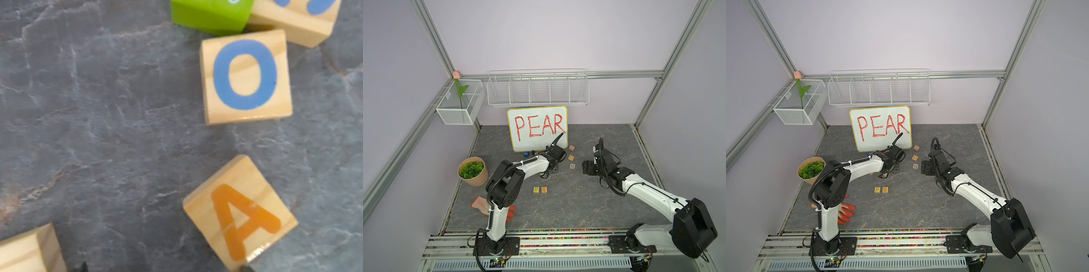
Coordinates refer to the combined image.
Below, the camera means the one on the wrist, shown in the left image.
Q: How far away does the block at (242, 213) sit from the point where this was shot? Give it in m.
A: approx. 0.093 metres
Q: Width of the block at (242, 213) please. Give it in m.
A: approx. 0.030 metres
